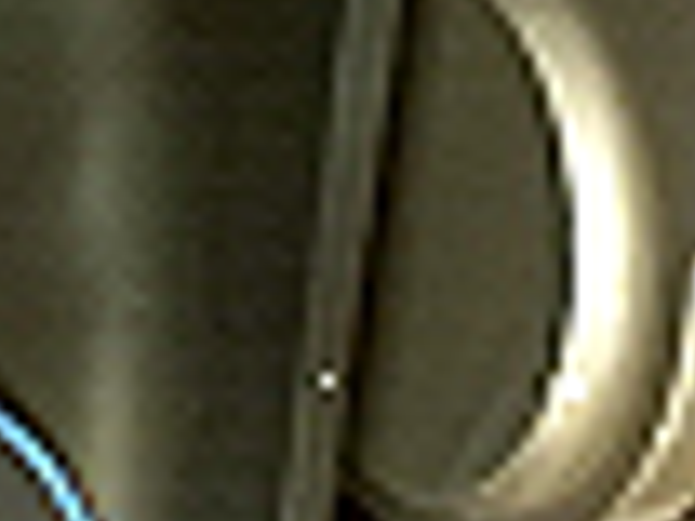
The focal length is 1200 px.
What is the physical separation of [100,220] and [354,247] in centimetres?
4.8

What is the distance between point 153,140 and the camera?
0.731 ft

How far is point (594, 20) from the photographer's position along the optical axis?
18.9cm

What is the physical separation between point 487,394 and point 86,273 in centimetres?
7.7

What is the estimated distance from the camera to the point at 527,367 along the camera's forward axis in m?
0.20

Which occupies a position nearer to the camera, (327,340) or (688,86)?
(688,86)

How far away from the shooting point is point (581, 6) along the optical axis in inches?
7.48

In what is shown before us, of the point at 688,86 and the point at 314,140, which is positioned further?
the point at 314,140

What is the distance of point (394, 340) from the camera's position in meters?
0.23

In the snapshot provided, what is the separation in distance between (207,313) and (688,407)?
0.280 ft

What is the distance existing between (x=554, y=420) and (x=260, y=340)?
2.24 inches

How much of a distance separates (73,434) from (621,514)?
101mm

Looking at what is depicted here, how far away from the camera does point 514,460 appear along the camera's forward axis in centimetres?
20.3

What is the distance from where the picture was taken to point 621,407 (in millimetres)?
192

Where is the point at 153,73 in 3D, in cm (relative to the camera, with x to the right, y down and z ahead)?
(-3.6, -3.5, 22.0)

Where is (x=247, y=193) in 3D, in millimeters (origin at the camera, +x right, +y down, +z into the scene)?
(-19, -12, 220)

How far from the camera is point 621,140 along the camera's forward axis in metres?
0.18

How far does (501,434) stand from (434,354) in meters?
0.02

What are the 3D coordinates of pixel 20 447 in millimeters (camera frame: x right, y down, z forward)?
(-62, 36, 222)

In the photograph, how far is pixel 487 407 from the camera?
207 mm
